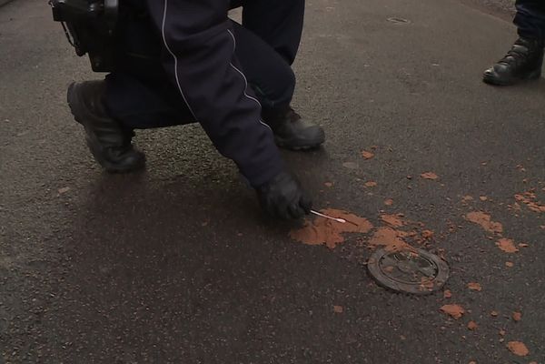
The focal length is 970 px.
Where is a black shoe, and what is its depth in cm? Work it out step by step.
Pixel: (103, 129)
Edges: (74, 83), (129, 171)
Apparent size = sqrt((129 - 74)^2 + (171 - 83)^2) = 104 px
True size ≈ 30.6 cm
Depth = focal length * true size / apparent size = 970 * 30.6 / 104 = 285.4 cm
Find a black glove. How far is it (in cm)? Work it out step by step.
Pixel: (284, 197)
Edges: (260, 187), (310, 209)
Apparent size = sqrt((310 - 260)^2 + (209 - 187)^2) = 55 px
True size ≈ 14.7 cm
Depth = focal length * true size / apparent size = 970 * 14.7 / 55 = 259.3 cm
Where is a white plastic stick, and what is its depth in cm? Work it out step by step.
Pixel: (330, 217)
Edges: (311, 211), (345, 222)
Apparent size = sqrt((345 - 311)^2 + (222 - 211)^2) = 36 px
True size ≈ 10.1 cm
Depth = focal length * true size / apparent size = 970 * 10.1 / 36 = 272.1 cm
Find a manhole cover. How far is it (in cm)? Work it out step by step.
Pixel: (409, 270)
Edges: (367, 265), (448, 276)
Apparent size = sqrt((448 - 367)^2 + (276 - 265)^2) = 82 px
True size ≈ 21.1 cm
Depth = focal length * true size / apparent size = 970 * 21.1 / 82 = 249.6 cm
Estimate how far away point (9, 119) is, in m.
3.286
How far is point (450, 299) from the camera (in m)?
2.409
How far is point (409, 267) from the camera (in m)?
2.510
